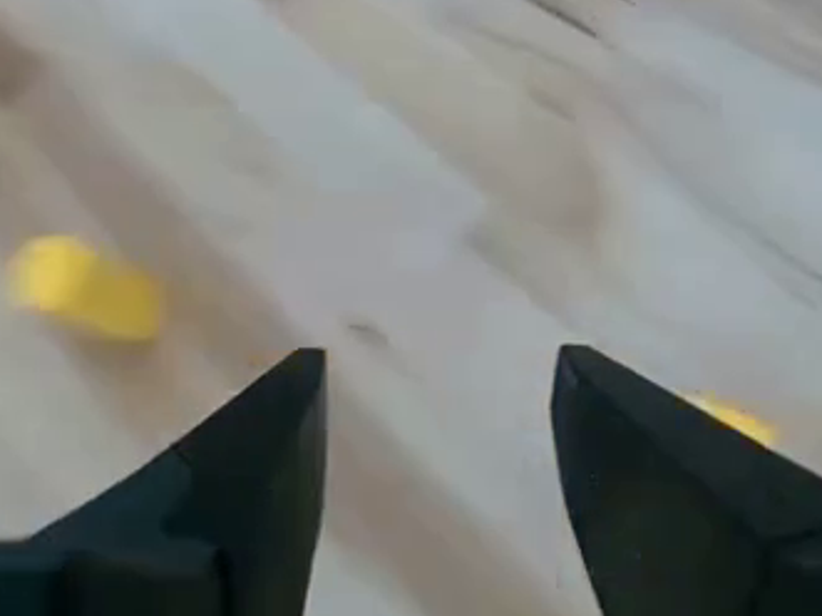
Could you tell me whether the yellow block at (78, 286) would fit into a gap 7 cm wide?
yes
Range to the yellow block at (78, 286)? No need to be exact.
12 in
